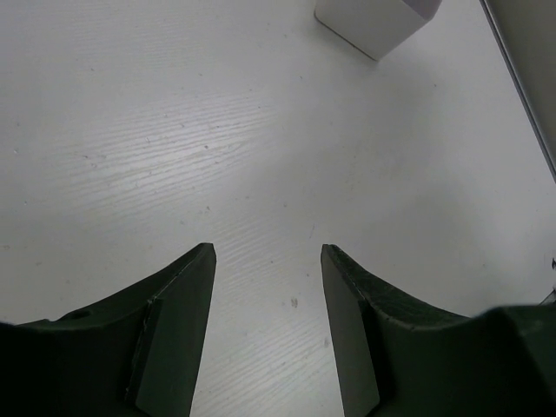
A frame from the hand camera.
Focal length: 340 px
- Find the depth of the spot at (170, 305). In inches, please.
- Maybe 3.6 in.
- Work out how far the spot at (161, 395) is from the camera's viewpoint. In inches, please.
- About 3.3 in.
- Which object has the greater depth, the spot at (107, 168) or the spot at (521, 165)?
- That's the spot at (521, 165).
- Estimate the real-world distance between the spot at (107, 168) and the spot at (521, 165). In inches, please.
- Straight line: 20.5 in.
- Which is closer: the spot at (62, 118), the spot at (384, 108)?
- Closer: the spot at (62, 118)
